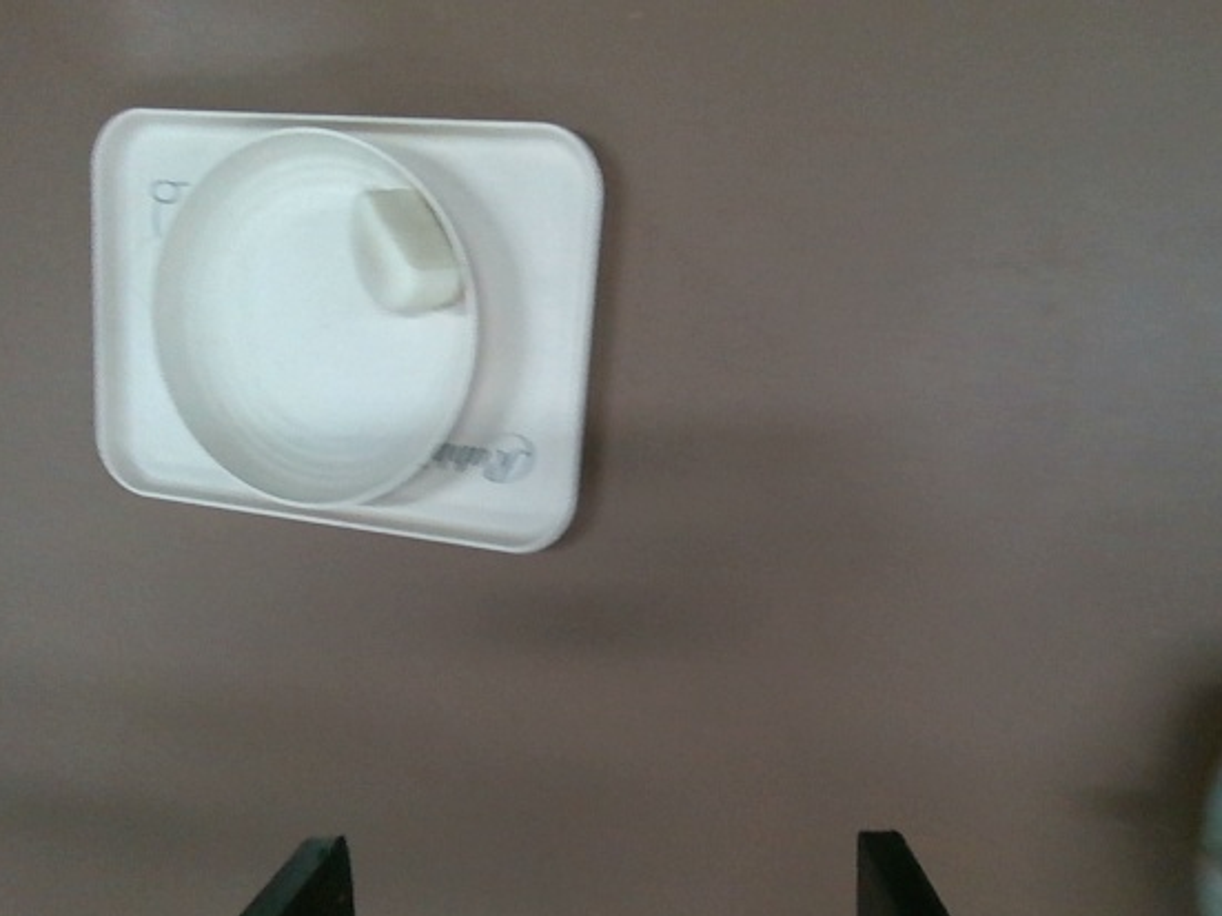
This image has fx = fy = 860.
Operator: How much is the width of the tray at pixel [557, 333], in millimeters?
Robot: Best guess: 224 millimeters.
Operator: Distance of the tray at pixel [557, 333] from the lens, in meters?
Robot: Roughly 0.451 meters.
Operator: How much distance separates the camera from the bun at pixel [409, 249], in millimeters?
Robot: About 436 millimeters.
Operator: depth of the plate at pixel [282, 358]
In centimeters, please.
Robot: It's 49.0 centimeters away.
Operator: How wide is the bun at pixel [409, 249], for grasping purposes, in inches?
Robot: 1.9 inches or so.
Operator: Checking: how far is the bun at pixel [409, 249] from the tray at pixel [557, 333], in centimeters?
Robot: It's about 8.5 centimeters.
